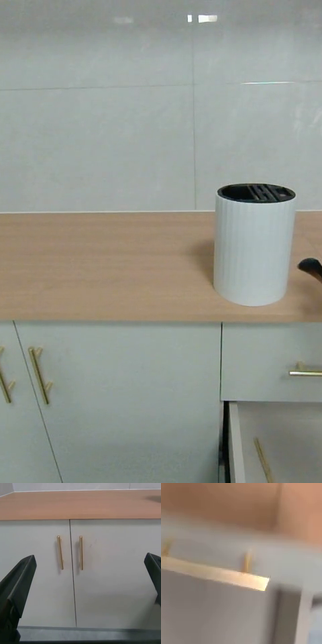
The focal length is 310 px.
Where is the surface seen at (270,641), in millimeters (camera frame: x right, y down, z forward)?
(50, 143, 595)

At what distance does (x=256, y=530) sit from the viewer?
0.209 meters

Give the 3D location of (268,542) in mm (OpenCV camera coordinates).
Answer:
(17, -14, 211)

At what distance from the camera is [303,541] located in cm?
21.2

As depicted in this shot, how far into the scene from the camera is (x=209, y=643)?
580 mm

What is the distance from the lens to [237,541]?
217 millimetres

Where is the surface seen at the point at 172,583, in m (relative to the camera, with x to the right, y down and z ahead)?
(-0.133, 0.039, 0.583)

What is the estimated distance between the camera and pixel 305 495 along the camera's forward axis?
220 mm

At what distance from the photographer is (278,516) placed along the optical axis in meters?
0.213

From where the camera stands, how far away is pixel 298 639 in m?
0.496

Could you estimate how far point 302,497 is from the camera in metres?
0.219

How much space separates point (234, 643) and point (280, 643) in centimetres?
8.7

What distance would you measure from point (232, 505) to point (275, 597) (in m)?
0.409

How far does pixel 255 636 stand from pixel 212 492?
426 millimetres

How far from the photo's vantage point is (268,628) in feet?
1.956
